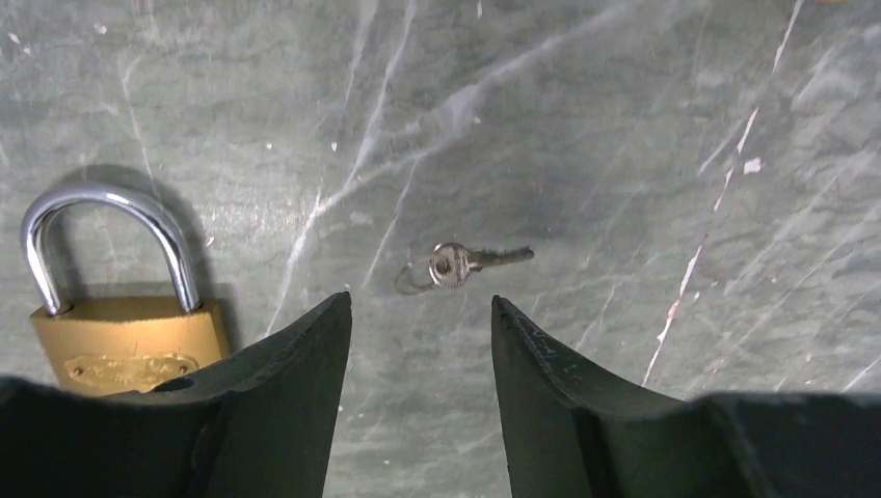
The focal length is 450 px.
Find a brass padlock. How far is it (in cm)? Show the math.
Pixel: (124, 342)
Edge pixels: (30, 320), (188, 251)
Apparent span = √((188 − 30)² + (320 − 251)²) = 172 px
Real span ≈ 6.4 cm
Distance = focal length × real span ÷ apparent span = 450 × 6.4 ÷ 172 = 16.7 cm
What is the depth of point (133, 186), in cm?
16.1
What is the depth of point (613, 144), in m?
0.169
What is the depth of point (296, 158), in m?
0.162
